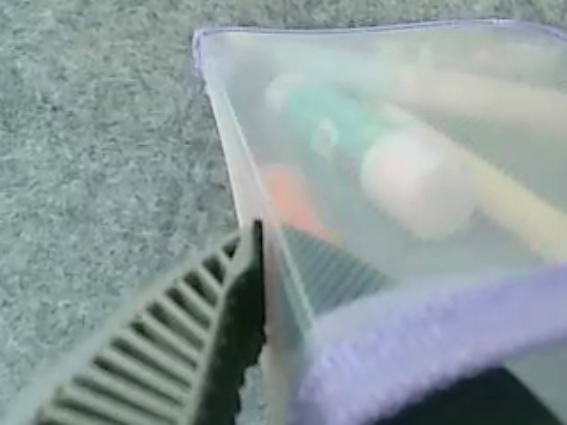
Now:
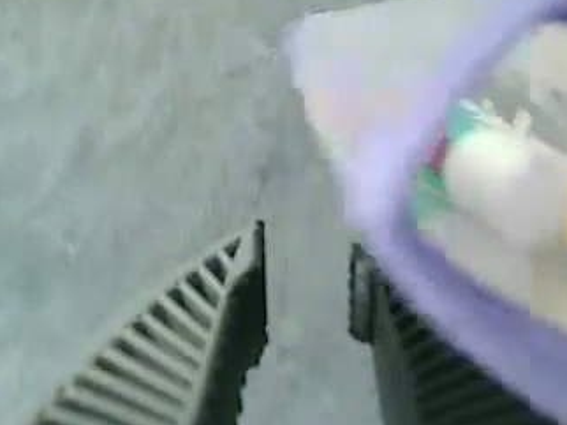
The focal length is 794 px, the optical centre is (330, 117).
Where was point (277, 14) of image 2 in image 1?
out of view
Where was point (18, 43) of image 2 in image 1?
out of view
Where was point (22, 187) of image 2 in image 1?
[8, 29]
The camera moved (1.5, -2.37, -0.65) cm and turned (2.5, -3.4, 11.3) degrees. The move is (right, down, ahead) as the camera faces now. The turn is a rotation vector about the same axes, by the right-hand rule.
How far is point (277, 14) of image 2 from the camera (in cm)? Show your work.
Same point in image 1: out of view, so can't triangulate
Depth ~ 31.8 cm
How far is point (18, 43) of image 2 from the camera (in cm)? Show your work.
Same point in image 1: out of view, so can't triangulate
Depth ~ 32.4 cm
